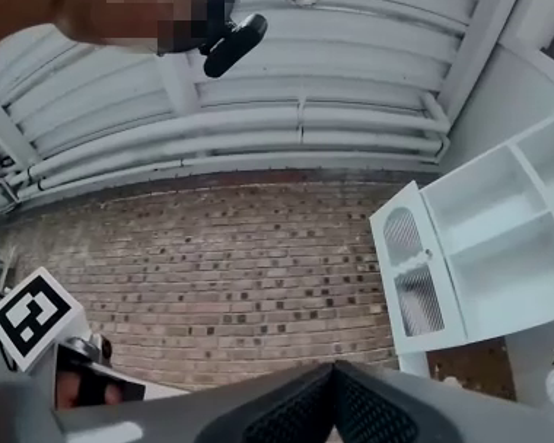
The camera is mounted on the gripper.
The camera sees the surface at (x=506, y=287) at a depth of 53.5 cm.
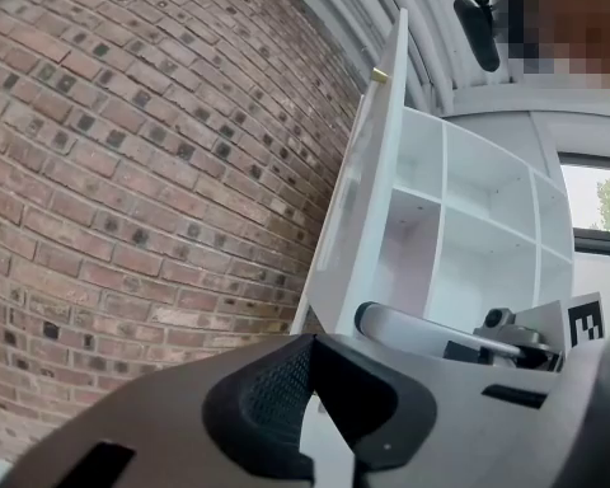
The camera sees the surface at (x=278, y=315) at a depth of 69.0 cm.
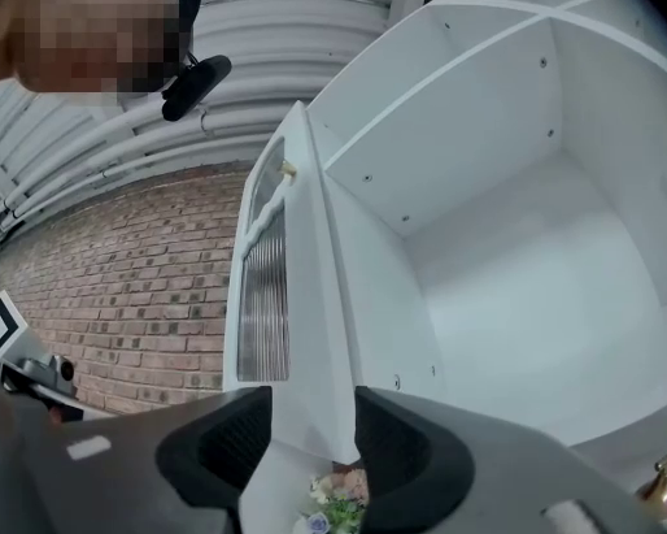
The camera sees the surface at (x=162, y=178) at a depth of 94.2 cm.
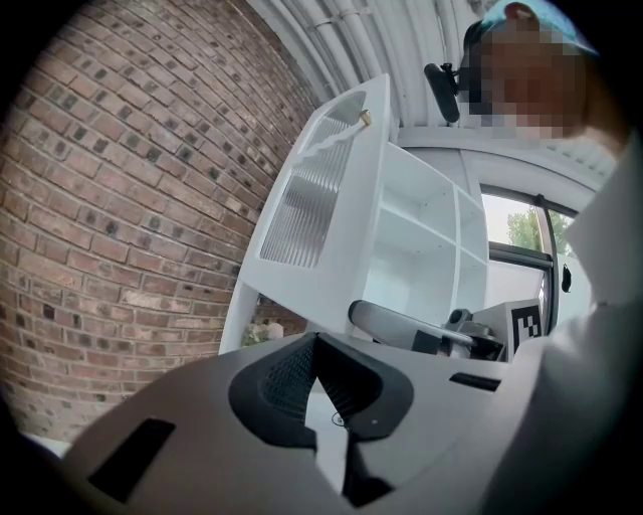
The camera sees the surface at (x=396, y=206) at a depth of 72.5 cm.
